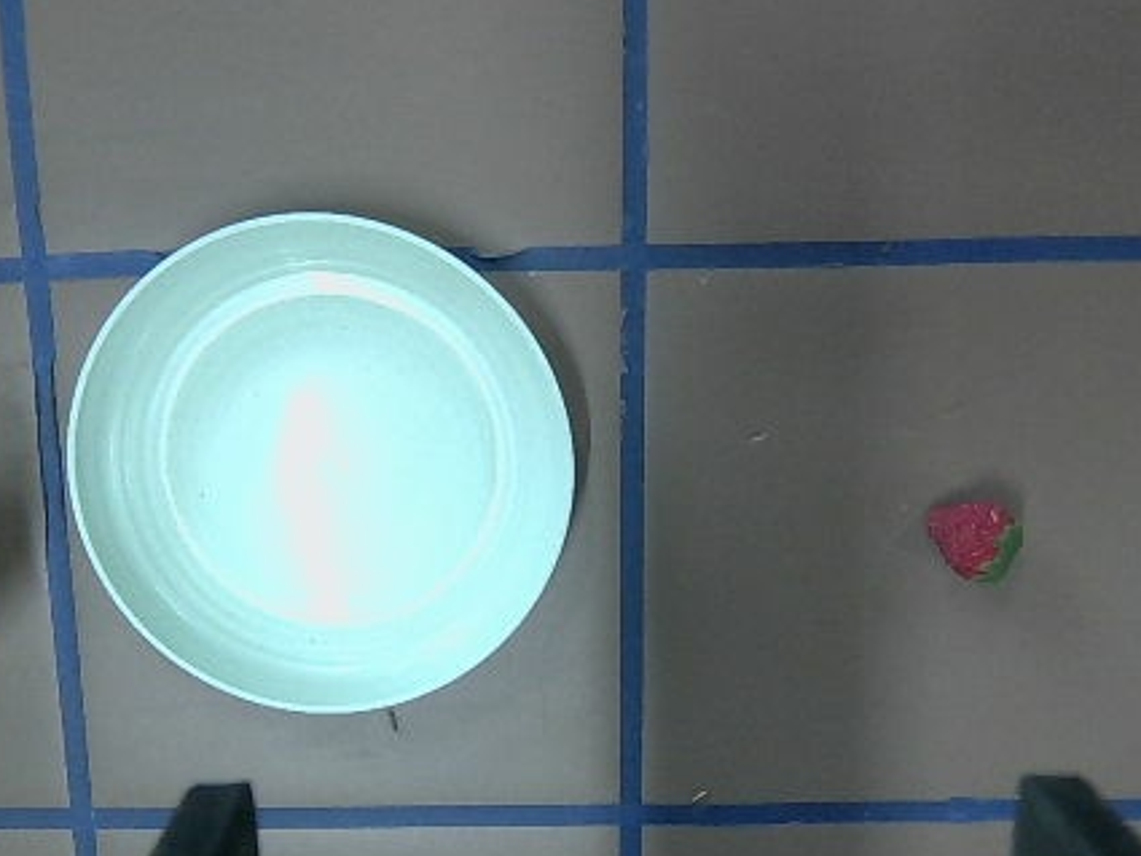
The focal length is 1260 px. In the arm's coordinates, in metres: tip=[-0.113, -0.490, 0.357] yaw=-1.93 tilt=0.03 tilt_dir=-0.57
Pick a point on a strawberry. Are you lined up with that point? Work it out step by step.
Strawberry: at (978, 532)
Going straight down, the gripper lands at: (585, 442)
Error right in the picture ≈ 0.153 m
Error up in the picture ≈ -0.034 m
Picture right, in the arm's axes = (cos(yaw), sin(yaw)) = (cos(-1.93), sin(-1.93)) = (-0.352, -0.936)
Picture up, in the arm's axes = (-sin(yaw), cos(yaw)) = (0.936, -0.352)
Move = error right * picture right + error up * picture up = 0.153 * (-0.352, -0.936) + (-0.034) * (0.936, -0.352) = (-0.086, -0.131) m
Target = tip + move = (-0.113, -0.490) + (-0.086, -0.131) = (-0.199, -0.621) m
Length of the move = sqrt((-0.086)^2 + (-0.131)^2) = 0.157 m
Lined up (within 0.02 m)? 0.157 >= 0.02, so no
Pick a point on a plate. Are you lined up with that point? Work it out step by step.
Plate: at (320, 452)
Going straight down, the gripper lands at: (585, 442)
Error right in the picture ≈ -0.107 m
Error up in the picture ≈ -0.001 m
Picture right, in the arm's axes = (cos(yaw), sin(yaw)) = (cos(-1.93), sin(-1.93)) = (-0.352, -0.936)
Picture up, in the arm's axes = (-sin(yaw), cos(yaw)) = (0.936, -0.352)
Move = error right * picture right + error up * picture up = -0.107 * (-0.352, -0.936) + (-0.001) * (0.936, -0.352) = (0.037, 0.101) m
Target = tip + move = (-0.113, -0.490) + (0.037, 0.101) = (-0.076, -0.389) m
Length of the move = sqrt(0.037^2 + 0.101^2) = 0.108 m
Lined up (within 0.02 m)? 0.108 >= 0.02, so no
